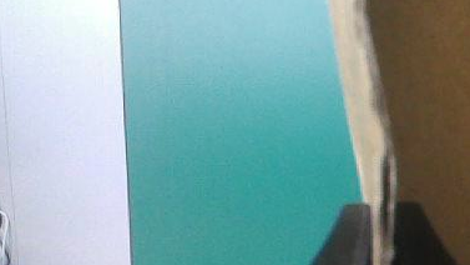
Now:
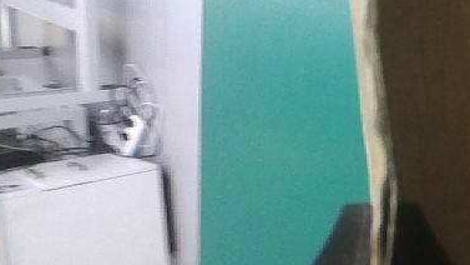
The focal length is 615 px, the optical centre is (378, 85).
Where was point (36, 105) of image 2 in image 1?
out of view
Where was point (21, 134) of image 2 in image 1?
out of view
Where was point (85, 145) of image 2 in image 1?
out of view
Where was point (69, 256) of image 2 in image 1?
out of view
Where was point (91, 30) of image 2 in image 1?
out of view
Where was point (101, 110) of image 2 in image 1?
out of view
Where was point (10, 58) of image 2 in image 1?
out of view
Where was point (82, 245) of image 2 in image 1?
out of view
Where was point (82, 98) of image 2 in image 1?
out of view
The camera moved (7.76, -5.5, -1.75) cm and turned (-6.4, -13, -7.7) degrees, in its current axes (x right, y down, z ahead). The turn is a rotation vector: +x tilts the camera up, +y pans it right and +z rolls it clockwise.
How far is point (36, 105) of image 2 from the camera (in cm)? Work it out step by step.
In image 1: out of view, so can't triangulate
Depth by eye ≈ 328.5 cm
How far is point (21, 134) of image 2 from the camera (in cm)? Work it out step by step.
In image 1: out of view, so can't triangulate
Depth by eye ≈ 325.3 cm
